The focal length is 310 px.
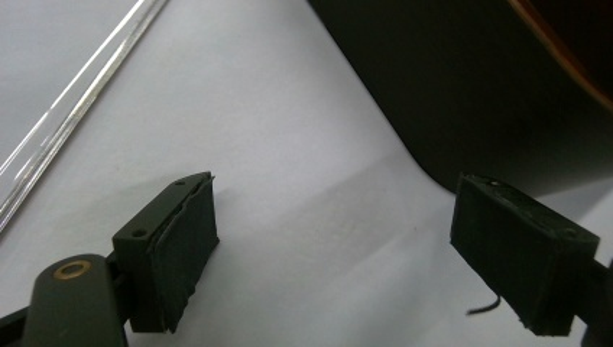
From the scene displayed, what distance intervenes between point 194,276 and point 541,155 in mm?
101

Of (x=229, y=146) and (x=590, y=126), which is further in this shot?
(x=229, y=146)

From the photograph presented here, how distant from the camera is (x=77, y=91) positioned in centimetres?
10.9

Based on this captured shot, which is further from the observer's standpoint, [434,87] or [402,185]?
[402,185]

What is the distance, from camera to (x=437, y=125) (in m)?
0.111

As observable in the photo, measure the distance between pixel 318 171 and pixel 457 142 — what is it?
50 mm

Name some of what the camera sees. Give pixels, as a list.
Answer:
- clear glass lid (78, 109)

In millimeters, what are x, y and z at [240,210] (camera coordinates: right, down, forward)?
(-23, 13, 108)

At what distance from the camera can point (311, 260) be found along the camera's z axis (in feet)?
0.355

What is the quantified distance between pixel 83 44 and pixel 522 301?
0.157 m

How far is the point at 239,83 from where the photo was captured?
12.4 centimetres

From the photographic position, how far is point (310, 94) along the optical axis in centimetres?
12.9

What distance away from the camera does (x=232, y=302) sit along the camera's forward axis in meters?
0.099

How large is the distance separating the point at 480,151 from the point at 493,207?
0.032m

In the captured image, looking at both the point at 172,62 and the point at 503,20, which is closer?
the point at 503,20

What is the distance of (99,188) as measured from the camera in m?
0.101

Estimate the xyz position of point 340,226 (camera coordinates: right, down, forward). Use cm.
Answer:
(1.2, 1.9, 11.4)

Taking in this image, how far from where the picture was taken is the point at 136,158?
106 mm
